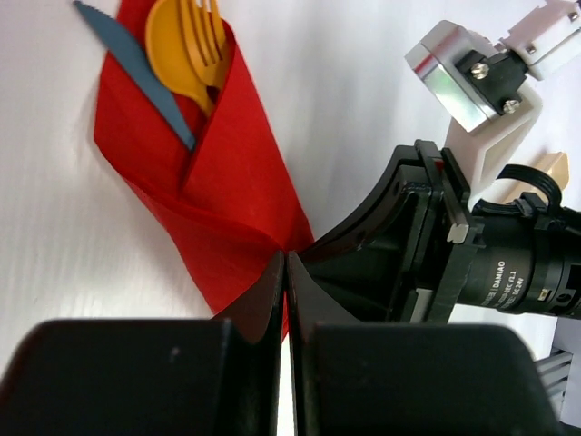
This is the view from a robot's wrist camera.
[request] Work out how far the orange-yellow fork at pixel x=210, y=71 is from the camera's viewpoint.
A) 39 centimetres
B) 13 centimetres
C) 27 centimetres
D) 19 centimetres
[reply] D
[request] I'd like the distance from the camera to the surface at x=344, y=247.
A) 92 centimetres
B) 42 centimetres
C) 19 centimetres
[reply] C
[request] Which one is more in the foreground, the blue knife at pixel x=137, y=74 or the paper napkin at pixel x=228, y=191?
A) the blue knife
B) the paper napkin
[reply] A
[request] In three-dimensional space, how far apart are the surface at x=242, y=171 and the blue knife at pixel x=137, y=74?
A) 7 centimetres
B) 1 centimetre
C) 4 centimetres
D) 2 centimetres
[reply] A
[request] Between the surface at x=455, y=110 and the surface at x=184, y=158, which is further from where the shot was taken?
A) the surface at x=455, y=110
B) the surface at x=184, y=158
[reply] B
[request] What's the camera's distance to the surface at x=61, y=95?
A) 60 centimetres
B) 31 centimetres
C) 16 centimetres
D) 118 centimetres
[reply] C
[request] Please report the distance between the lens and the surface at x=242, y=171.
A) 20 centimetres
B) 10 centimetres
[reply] A
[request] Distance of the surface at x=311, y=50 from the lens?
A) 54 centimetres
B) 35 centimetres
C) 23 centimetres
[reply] C
